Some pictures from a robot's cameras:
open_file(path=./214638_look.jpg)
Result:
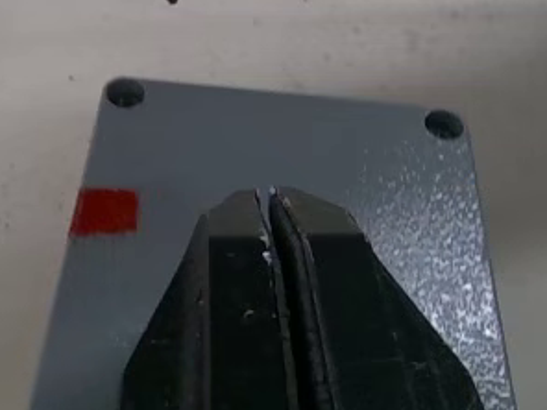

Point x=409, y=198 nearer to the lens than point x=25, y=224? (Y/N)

Y

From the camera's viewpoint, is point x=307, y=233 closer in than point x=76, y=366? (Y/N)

Y

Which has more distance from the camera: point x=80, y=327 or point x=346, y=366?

point x=80, y=327

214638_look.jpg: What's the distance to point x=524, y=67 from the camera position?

24.2 cm

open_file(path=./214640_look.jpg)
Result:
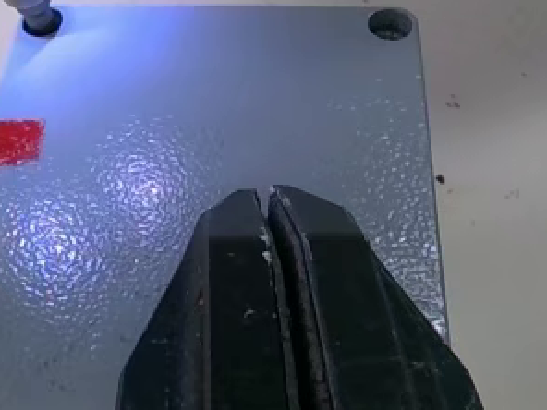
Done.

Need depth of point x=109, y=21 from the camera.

12.9 cm

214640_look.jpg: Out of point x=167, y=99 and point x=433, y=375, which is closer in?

point x=433, y=375

